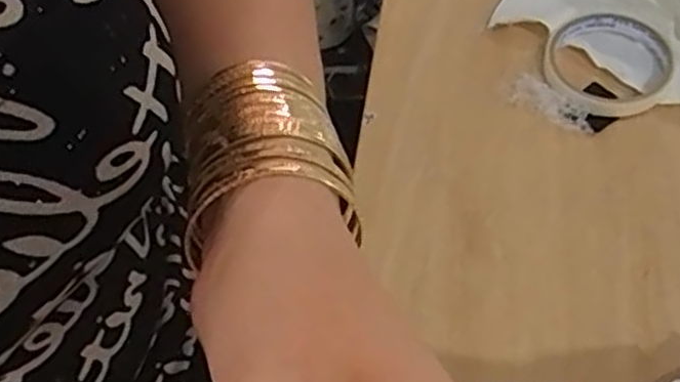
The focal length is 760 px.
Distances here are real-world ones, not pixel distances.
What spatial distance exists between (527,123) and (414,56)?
0.318 ft

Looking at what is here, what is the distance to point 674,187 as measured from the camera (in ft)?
1.53

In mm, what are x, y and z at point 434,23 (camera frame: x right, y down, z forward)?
(70, -124, 557)

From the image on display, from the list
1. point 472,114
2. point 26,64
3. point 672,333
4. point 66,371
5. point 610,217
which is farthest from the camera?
point 472,114

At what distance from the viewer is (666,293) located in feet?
1.41

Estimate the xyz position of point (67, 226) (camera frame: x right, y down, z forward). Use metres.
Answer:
(-0.070, 0.009, 0.199)

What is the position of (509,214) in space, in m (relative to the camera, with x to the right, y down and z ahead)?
(0.105, 0.015, 0.464)

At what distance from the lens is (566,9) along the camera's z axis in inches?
21.35

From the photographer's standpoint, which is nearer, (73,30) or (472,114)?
(73,30)

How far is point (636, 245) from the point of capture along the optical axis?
44.6 cm

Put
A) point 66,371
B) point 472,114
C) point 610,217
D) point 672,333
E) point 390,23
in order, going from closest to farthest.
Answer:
point 66,371 < point 672,333 < point 610,217 < point 472,114 < point 390,23

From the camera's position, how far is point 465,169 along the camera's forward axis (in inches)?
18.97

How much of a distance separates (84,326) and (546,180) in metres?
0.30

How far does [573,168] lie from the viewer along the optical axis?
480mm

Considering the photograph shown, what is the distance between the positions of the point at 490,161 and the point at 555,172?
0.04 metres

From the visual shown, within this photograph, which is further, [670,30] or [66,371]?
[670,30]

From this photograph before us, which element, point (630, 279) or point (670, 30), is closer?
point (630, 279)

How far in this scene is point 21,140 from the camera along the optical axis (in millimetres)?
186

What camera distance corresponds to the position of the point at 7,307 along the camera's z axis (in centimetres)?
19.4

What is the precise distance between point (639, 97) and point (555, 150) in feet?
0.23

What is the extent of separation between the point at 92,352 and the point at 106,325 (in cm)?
1.1

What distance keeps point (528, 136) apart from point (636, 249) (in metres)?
0.10

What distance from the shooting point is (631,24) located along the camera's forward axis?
21.08 inches
